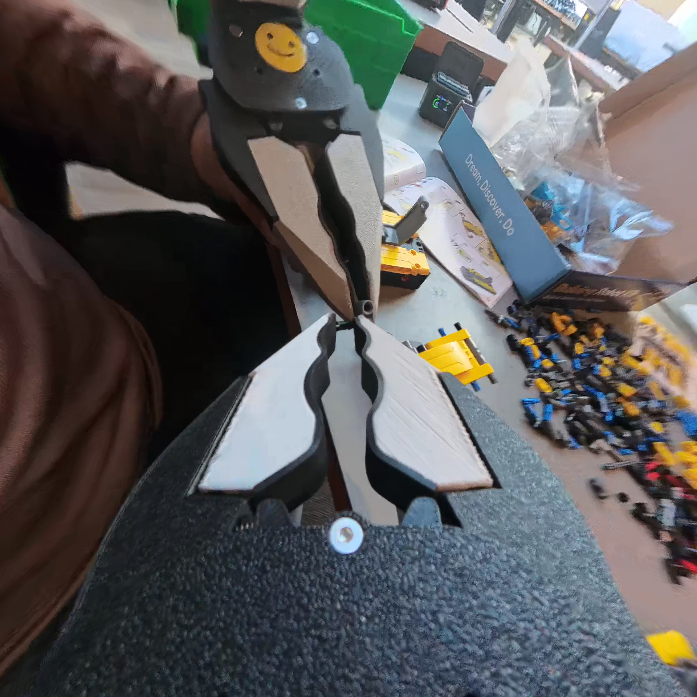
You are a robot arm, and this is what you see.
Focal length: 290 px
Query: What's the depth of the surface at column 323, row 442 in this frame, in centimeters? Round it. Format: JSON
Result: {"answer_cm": 8}
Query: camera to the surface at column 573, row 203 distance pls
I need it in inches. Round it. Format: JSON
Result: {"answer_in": 15}
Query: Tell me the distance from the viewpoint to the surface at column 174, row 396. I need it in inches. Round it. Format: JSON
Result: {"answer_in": 10}
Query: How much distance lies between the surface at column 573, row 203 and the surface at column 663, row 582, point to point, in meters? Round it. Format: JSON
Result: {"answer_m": 0.40}
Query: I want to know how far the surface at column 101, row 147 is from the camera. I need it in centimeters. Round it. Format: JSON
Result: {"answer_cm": 22}
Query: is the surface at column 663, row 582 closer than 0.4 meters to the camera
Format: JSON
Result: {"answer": true}
